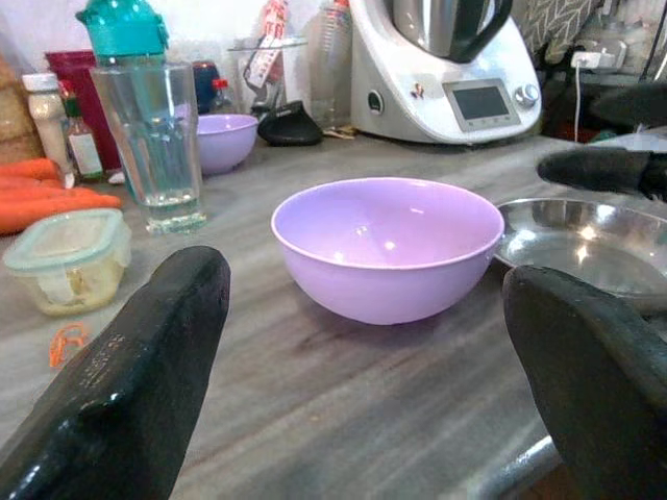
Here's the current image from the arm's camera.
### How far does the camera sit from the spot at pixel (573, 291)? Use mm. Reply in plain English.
Depth: 79 millimetres.

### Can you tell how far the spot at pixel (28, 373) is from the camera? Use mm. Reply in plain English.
Looks like 236 millimetres.

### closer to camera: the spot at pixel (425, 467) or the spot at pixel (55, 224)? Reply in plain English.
The spot at pixel (425, 467) is nearer the lens.

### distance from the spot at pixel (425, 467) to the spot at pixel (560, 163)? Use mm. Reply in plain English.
Close to 205 millimetres.

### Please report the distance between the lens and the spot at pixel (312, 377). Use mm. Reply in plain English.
I'd say 225 millimetres.

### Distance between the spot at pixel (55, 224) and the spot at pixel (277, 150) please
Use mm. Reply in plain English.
Around 411 millimetres, point to point.

